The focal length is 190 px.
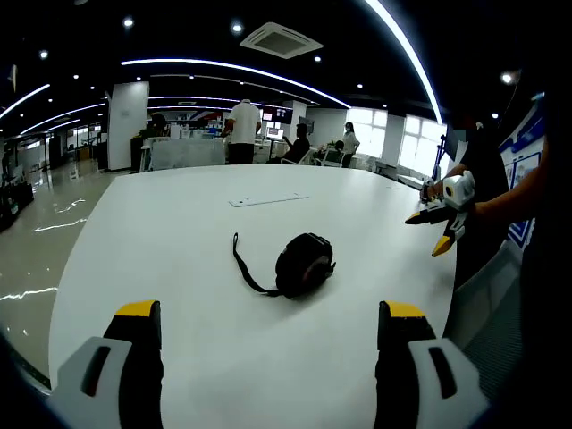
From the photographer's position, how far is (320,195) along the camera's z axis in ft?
2.63

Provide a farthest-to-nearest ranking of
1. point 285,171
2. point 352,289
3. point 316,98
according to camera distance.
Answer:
1. point 316,98
2. point 285,171
3. point 352,289

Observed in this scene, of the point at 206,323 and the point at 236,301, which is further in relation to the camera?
the point at 236,301

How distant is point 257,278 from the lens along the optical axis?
302 mm

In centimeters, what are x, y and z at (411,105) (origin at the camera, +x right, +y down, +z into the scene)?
(382.7, -321.9, 359.1)

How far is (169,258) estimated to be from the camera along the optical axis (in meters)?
0.30

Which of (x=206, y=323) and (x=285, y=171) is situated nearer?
(x=206, y=323)

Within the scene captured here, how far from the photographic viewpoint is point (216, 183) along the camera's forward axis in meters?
0.77

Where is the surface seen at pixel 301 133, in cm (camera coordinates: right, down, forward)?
(46.1, -159.1, 327.5)

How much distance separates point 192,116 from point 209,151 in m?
5.98

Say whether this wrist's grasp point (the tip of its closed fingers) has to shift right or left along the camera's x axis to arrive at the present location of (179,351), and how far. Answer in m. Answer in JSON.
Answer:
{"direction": "left", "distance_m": 0.119}

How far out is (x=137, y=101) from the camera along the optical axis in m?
3.43

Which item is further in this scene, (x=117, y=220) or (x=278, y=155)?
(x=278, y=155)

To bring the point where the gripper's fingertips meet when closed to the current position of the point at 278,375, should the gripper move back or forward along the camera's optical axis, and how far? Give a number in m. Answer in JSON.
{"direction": "forward", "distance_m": 0.040}

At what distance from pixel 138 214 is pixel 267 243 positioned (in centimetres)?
38.0

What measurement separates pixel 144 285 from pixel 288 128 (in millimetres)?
4657

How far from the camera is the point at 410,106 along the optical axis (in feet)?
12.64

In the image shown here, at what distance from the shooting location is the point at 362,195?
36.53 inches

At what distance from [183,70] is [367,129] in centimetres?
590.8

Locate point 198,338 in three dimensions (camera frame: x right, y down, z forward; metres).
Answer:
(-0.096, 0.148, 0.183)

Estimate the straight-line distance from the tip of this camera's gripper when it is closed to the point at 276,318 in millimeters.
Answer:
142

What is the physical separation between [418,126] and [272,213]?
19.569 ft

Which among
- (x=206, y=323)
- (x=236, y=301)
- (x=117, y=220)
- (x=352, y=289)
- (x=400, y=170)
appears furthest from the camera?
(x=400, y=170)

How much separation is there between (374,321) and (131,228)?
54.2 cm

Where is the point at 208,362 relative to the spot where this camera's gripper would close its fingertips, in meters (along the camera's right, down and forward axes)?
(-0.081, 0.105, 0.041)

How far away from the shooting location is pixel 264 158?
3.86m

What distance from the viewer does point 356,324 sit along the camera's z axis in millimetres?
228
